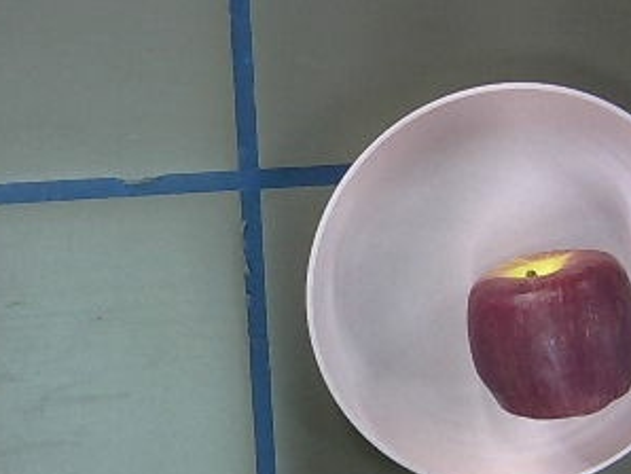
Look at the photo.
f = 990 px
Q: Locate the apple and estimate the distance from the camera (mm). Answer absent if you can't see it.
A: (553, 333), 420 mm
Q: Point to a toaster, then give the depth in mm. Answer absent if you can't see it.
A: absent
Q: Point to a plate. Answer absent if you can't see it.
A: (384, 345)
